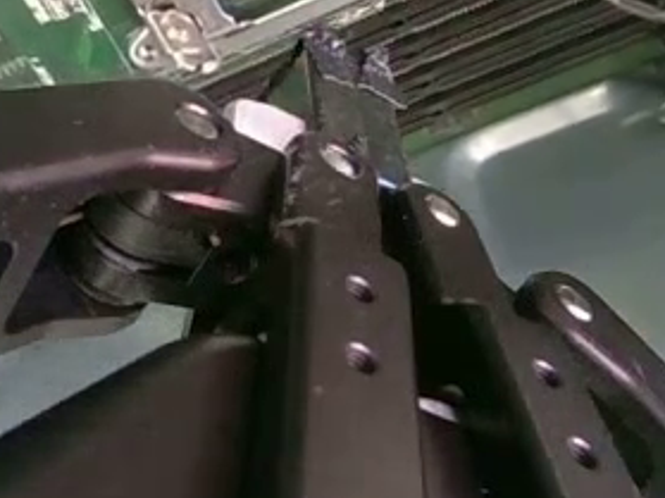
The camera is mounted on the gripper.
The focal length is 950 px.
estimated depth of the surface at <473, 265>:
11.8 cm
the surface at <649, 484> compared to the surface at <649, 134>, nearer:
the surface at <649, 484>
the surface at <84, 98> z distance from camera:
10.2 cm
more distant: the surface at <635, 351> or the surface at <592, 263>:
the surface at <592, 263>
